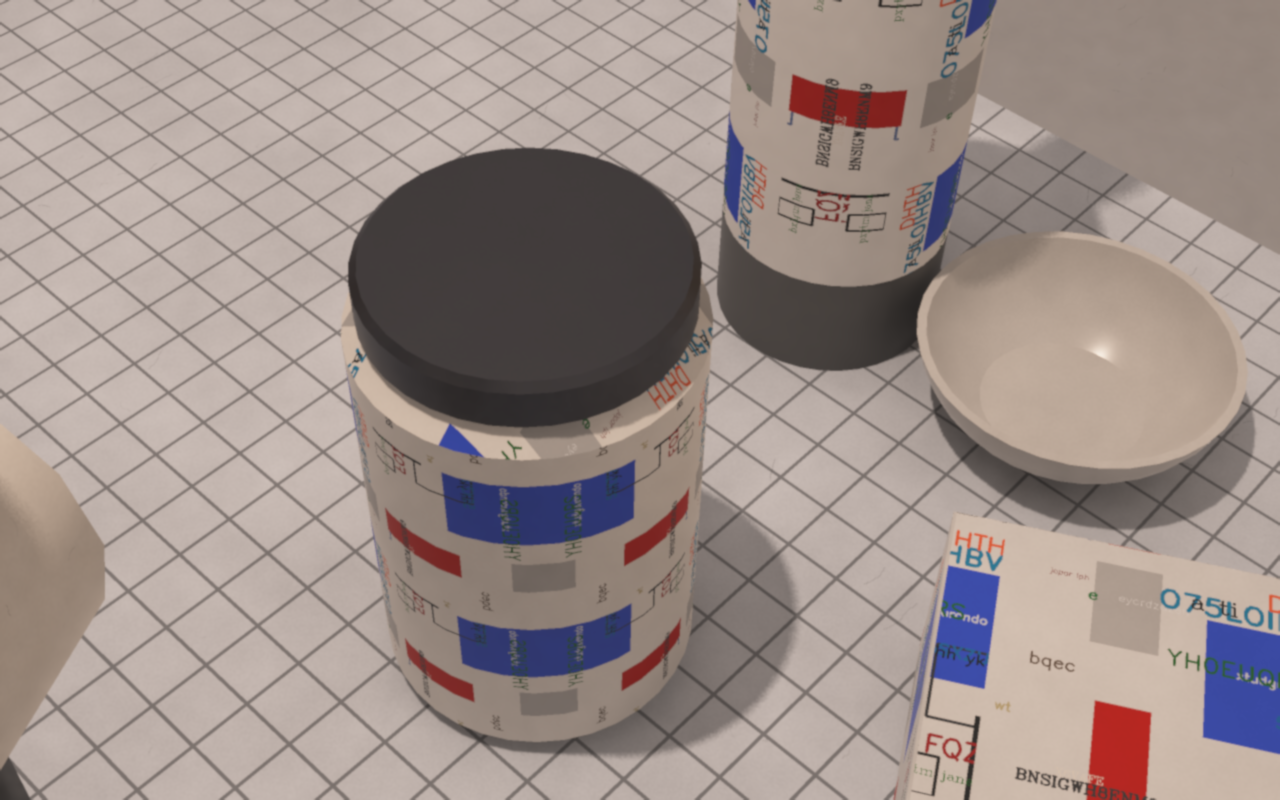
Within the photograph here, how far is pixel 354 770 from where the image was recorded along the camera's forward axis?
46.8cm

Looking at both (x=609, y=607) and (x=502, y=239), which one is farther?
(x=609, y=607)

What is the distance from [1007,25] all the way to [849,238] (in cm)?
174.1

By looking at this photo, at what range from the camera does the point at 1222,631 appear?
426 mm

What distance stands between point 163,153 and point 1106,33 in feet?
5.721

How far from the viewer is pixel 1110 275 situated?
57.2 centimetres

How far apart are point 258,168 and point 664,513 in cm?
28.9

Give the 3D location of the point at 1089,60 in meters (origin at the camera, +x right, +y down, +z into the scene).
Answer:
(0.563, -0.425, 2.119)

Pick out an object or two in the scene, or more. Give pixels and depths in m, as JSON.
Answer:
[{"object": "bowl", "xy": [1080, 356], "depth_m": 0.573}]

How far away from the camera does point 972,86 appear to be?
19.87 inches

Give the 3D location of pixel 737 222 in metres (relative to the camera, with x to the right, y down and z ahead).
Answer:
(0.032, -0.058, 0.550)

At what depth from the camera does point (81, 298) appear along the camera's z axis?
0.588 m

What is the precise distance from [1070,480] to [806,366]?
0.328 feet

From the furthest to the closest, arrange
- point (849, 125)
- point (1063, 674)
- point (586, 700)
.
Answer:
1. point (849, 125)
2. point (586, 700)
3. point (1063, 674)

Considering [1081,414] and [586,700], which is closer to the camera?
[586,700]

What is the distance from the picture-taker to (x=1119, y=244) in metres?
0.568

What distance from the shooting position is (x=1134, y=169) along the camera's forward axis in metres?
1.981

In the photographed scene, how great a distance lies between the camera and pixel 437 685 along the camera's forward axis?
46.3 cm
